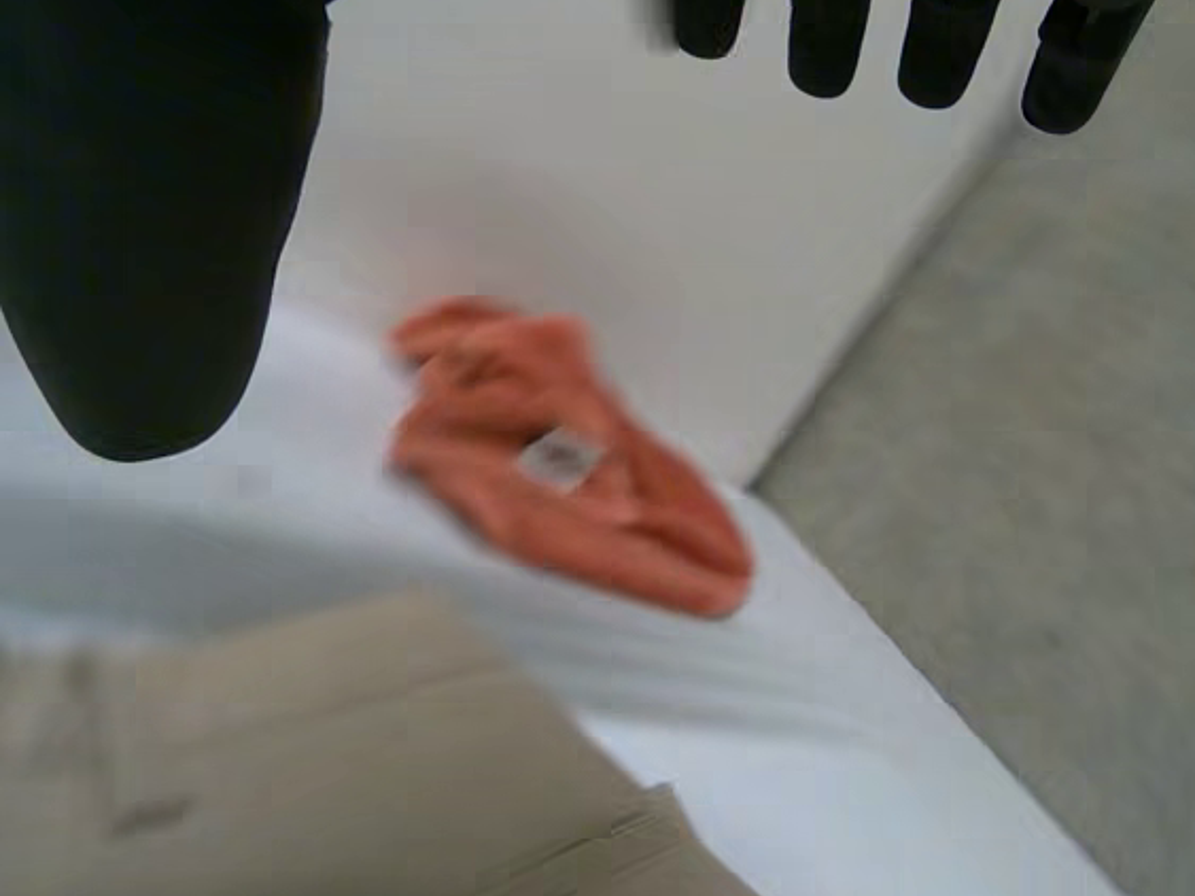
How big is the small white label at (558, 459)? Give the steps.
True span ~ 3.7 cm
Endpoints: (543, 483), (576, 434)
Span in the image = sqrt((576 - 543)**2 + (483 - 434)**2) = 59 px
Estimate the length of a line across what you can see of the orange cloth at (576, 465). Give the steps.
True span ~ 34.0 cm
Endpoints: (401, 326), (744, 597)
Span in the image = sqrt((744 - 401)**2 + (597 - 326)**2) = 437 px
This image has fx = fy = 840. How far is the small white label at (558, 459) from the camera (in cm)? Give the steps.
Distance from the camera = focal length * true span / span in the image = 840 * 3.7 / 59 = 52.7 cm
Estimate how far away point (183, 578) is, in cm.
32.2
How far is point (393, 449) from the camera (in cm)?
48.8
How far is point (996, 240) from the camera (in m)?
0.83
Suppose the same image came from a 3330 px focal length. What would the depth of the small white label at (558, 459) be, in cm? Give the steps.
Distance from the camera = focal length * true span / span in the image = 3330 * 3.7 / 59 = 208.8 cm
